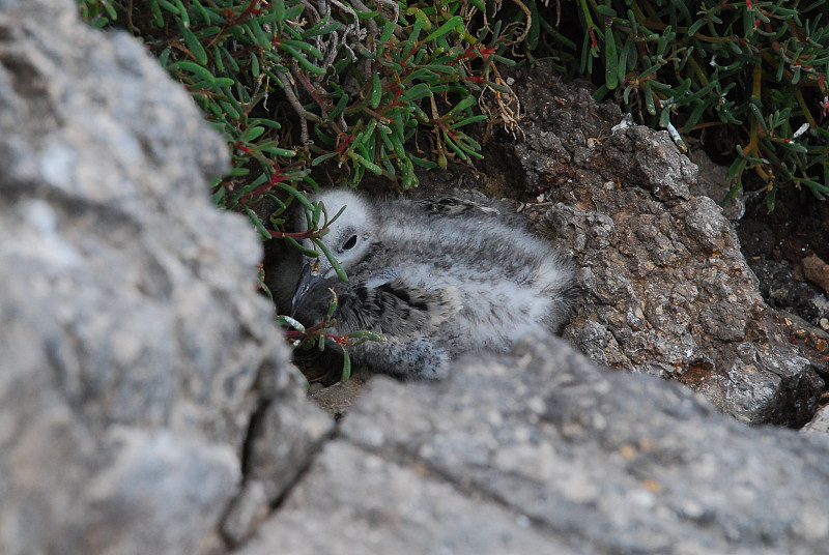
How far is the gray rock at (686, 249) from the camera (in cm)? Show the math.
Endpoints: (524, 79), (798, 427)
True size: about 30.4 cm
Size in the image = sqrt((798 - 524)^2 + (427 - 79)^2) = 443 px
Focal length: about 5110 px
Distance from the camera = focal length * true size / size in the image = 5110 * 30.4 / 443 = 350.7 cm
